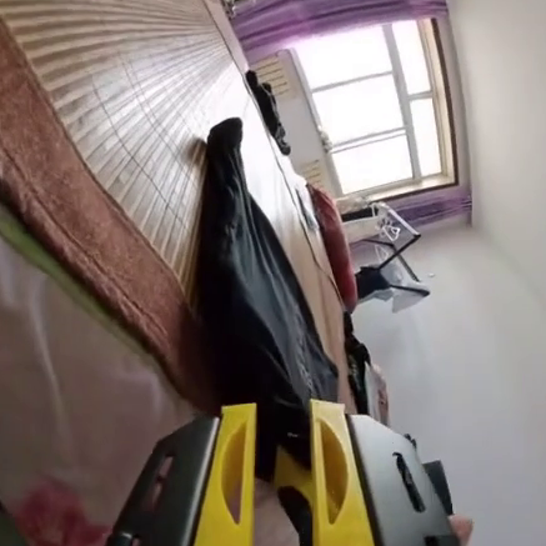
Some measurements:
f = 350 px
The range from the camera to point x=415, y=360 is six hundred sixty-seven centimetres.
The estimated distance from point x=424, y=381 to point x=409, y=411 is seventy centimetres.
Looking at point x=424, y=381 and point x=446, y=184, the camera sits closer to point x=424, y=381.
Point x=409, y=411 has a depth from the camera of five hundred ninety-nine centimetres.
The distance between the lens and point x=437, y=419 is five hundred seventy centimetres.
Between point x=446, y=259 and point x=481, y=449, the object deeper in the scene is point x=446, y=259.
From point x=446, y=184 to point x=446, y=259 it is one hundred ninety-one centimetres.
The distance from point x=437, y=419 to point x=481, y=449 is one hundred centimetres.
